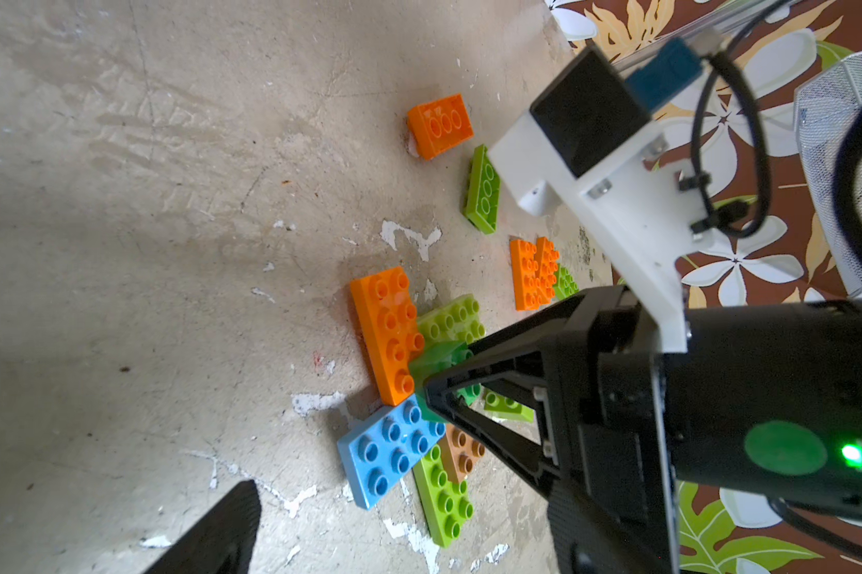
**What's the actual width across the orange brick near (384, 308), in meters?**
Roughly 0.031 m

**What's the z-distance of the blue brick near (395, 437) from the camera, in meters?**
Roughly 0.178 m

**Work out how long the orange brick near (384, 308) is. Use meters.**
Roughly 0.064 m

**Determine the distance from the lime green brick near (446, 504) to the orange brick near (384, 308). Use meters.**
Roughly 0.123 m

